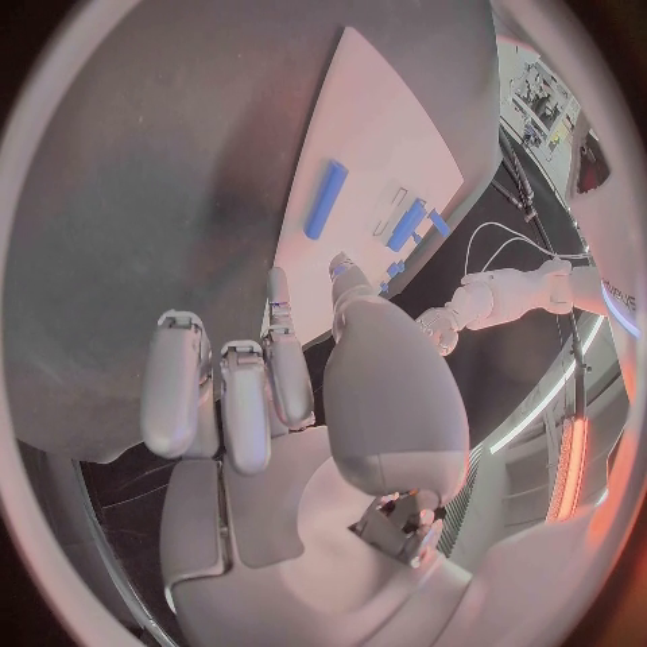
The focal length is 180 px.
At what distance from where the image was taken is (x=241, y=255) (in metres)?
0.13

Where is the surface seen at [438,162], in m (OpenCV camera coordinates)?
(0.162, -0.170, 0.170)

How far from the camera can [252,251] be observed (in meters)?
0.13

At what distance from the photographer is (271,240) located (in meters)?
0.14

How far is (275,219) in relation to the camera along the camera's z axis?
12.3 cm

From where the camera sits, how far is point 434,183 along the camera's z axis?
0.21 meters

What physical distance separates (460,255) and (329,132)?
2.675ft

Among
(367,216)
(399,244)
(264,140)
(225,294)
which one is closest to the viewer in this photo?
(264,140)

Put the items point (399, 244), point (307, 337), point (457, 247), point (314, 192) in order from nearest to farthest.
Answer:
point (314, 192), point (399, 244), point (307, 337), point (457, 247)

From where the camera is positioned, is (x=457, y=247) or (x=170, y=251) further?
(x=457, y=247)

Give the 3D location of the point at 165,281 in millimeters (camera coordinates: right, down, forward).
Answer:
(-101, -22, 94)

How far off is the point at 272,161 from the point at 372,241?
0.18m

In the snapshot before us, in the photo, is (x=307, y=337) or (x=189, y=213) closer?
(x=189, y=213)

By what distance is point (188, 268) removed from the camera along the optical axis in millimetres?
102

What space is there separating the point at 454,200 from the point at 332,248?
376mm

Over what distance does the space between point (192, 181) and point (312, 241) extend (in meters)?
0.11

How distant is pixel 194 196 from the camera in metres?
0.07

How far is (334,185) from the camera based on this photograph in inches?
4.41

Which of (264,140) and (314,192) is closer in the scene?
(264,140)

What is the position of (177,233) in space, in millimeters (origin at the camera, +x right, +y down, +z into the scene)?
(-80, -41, 81)

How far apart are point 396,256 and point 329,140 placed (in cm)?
29.6

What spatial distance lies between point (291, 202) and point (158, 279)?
10.1cm

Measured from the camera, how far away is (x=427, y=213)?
26.2 cm
